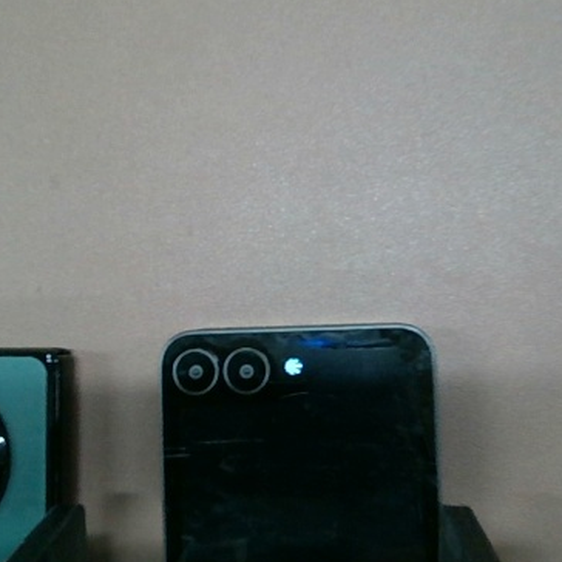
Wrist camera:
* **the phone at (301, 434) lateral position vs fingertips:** Right 1.0 cm
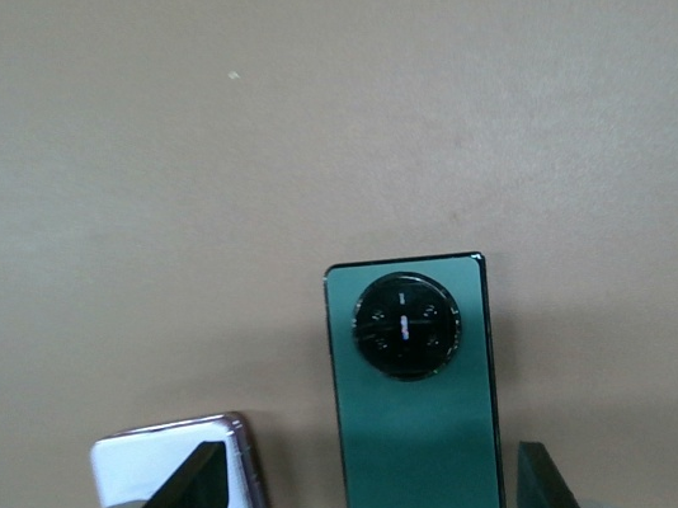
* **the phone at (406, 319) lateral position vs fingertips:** Right 1.1 cm
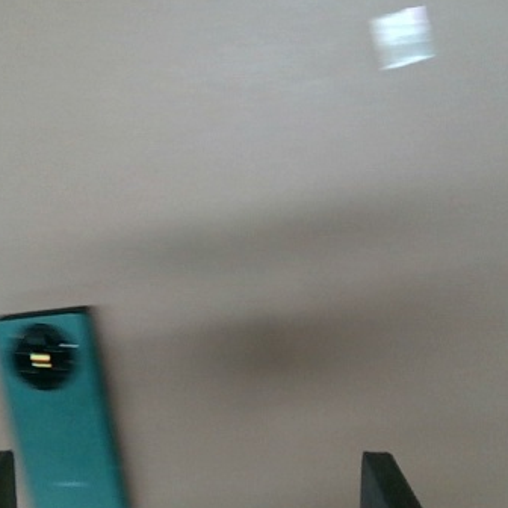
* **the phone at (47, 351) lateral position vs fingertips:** Left 10.7 cm
